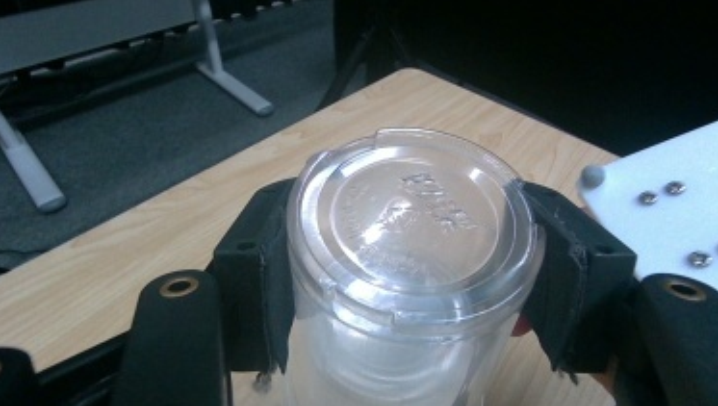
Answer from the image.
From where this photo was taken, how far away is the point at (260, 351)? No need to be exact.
78 mm.
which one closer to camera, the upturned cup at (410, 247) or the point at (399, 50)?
The upturned cup at (410, 247).
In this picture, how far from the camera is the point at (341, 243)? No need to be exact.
85 mm.
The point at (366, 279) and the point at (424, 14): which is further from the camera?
The point at (424, 14).
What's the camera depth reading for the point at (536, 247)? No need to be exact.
85 mm.
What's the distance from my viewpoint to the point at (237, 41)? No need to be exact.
2013 mm.
